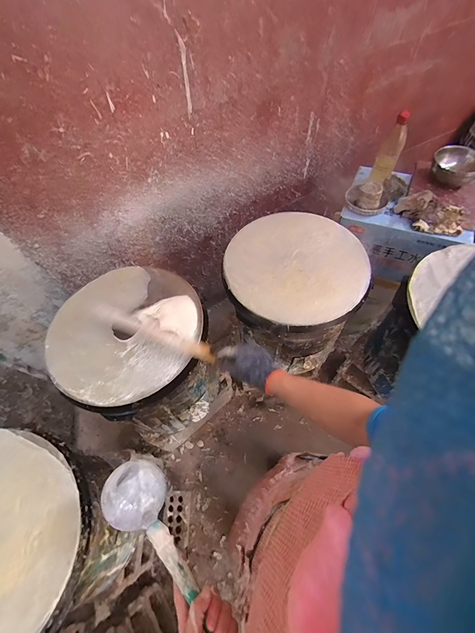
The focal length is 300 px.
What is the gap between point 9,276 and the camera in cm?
95.3

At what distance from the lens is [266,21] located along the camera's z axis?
31.46 inches

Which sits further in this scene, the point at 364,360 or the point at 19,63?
the point at 364,360

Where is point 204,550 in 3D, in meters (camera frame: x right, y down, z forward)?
(-0.132, 0.925, 1.186)

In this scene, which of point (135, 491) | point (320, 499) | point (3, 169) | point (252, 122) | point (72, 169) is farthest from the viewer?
point (252, 122)

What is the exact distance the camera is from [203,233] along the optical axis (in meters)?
1.26

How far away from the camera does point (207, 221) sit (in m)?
1.22

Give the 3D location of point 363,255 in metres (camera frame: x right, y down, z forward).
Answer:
(0.342, -0.165, 0.817)

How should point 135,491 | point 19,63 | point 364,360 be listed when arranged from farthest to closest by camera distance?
point 364,360
point 19,63
point 135,491

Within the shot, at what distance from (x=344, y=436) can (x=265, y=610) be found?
10.46 inches

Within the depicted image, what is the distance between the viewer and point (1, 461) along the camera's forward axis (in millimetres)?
594

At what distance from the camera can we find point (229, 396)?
4.867 ft

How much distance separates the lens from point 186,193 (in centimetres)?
106.2

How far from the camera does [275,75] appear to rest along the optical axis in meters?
0.91

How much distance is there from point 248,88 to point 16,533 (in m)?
1.23

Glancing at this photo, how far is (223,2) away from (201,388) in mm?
983

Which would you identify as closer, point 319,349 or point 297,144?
point 319,349

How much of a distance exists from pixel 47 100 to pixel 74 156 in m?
0.13

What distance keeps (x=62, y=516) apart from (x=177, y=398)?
0.33 m

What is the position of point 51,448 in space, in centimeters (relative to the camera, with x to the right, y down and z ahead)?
(-37.5, 26.7, 60.5)

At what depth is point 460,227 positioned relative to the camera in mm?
900

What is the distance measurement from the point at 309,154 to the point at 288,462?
1175 millimetres

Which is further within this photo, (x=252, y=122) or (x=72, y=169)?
(x=252, y=122)
